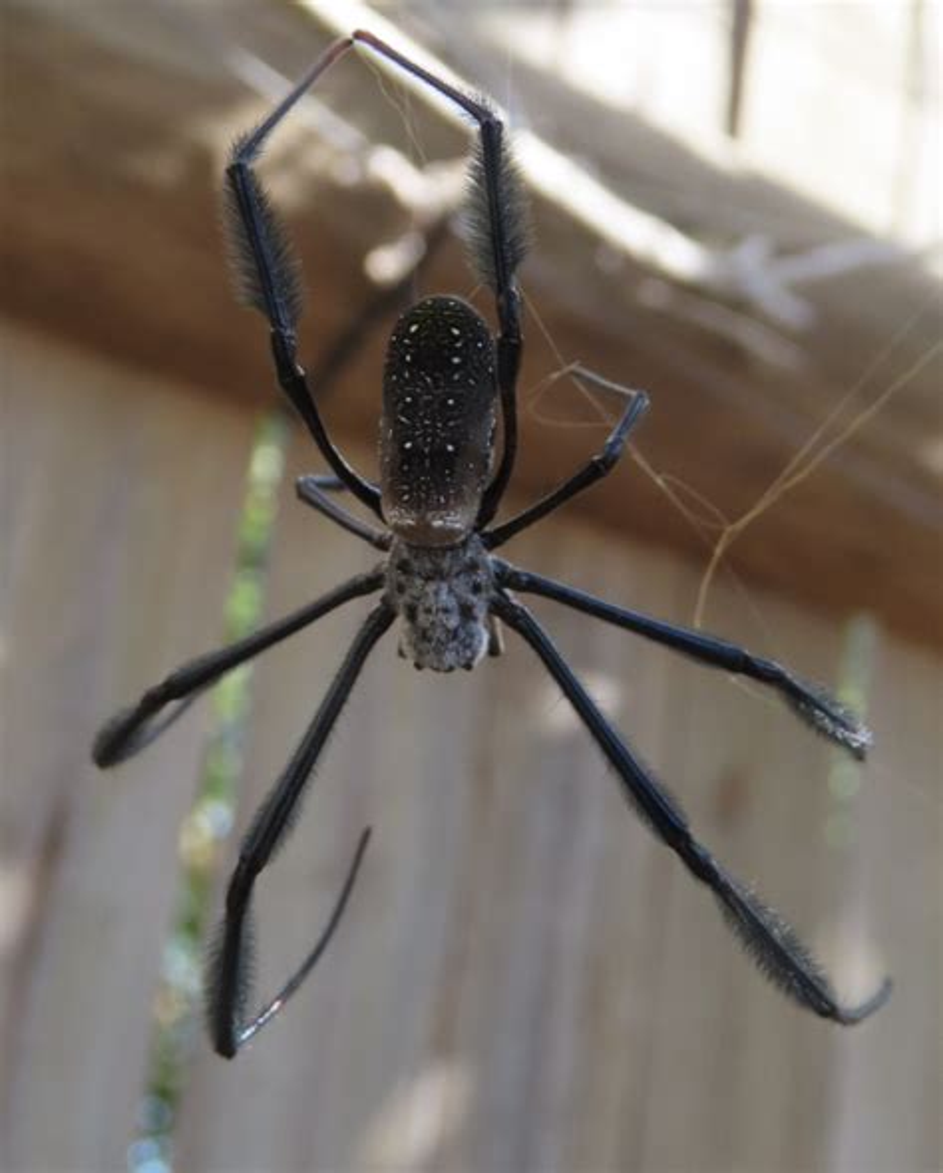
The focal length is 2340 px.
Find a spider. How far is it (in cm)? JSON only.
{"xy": [452, 555], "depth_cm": 22.7}
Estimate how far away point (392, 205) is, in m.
0.242
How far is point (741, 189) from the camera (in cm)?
24.2
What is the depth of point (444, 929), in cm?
27.1
